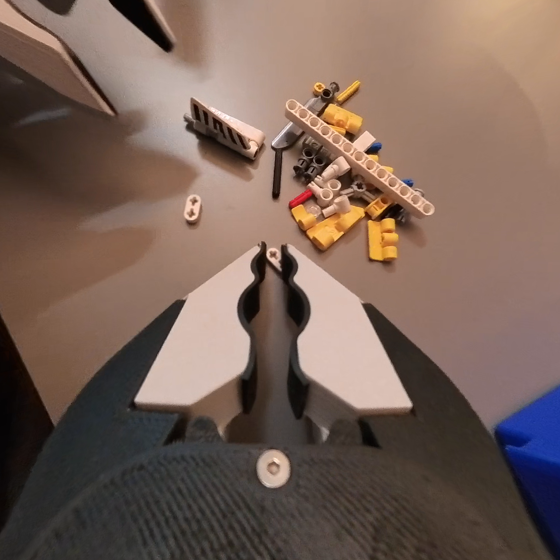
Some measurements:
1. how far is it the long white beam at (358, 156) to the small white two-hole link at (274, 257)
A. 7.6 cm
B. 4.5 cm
A. 7.6 cm
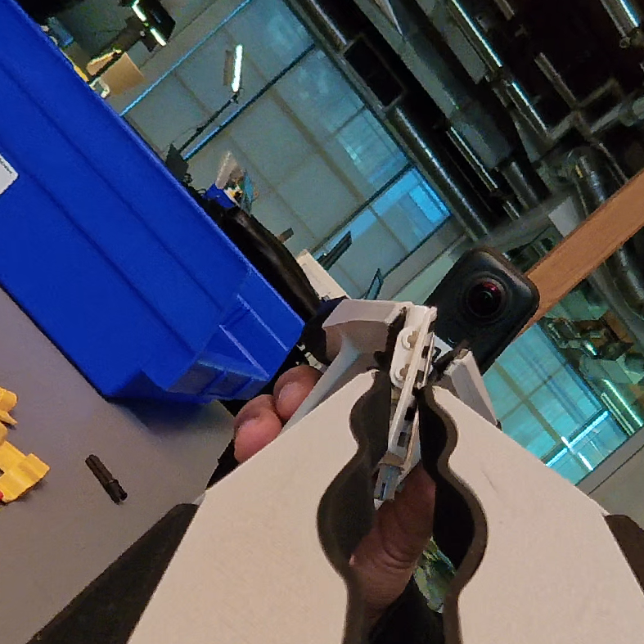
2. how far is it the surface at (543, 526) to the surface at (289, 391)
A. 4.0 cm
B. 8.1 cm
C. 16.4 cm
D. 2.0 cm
C. 16.4 cm
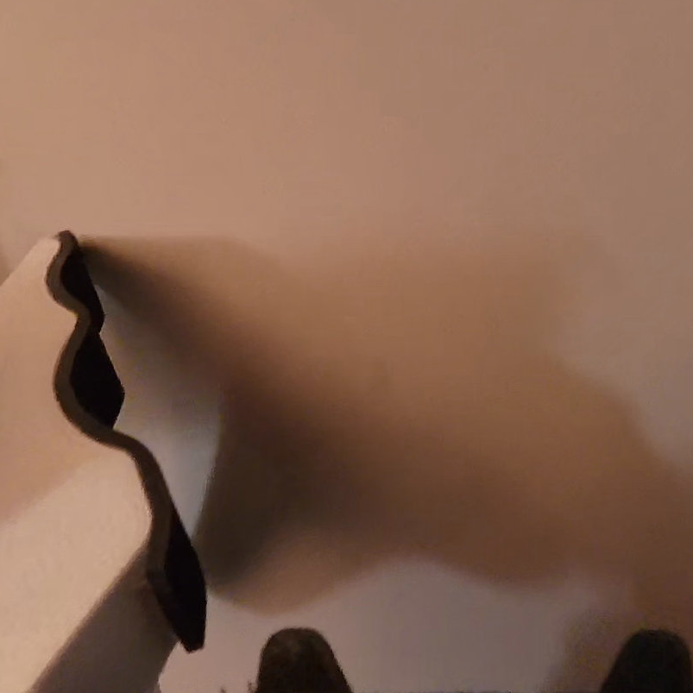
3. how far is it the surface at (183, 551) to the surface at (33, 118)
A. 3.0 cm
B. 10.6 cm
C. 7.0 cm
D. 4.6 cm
B. 10.6 cm
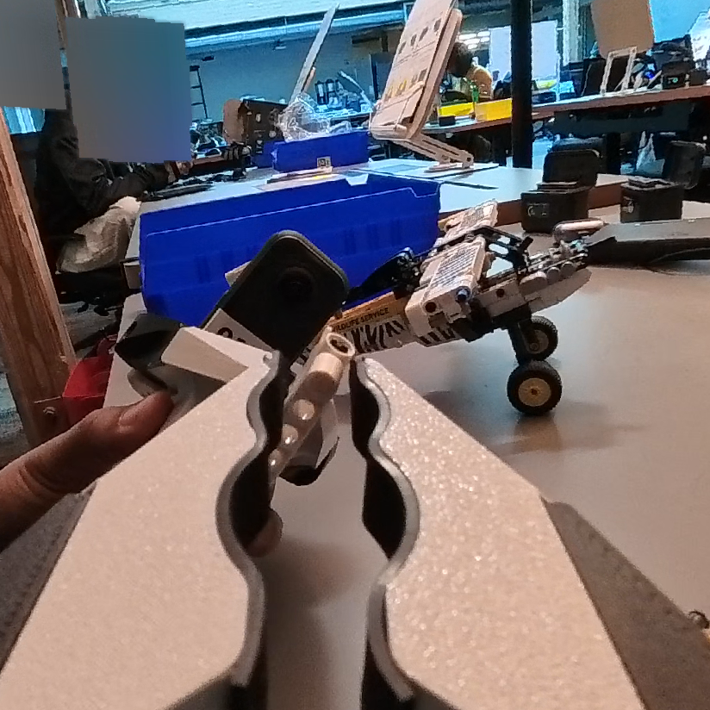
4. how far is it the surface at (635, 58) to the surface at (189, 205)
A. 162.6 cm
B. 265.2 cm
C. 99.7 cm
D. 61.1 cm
B. 265.2 cm
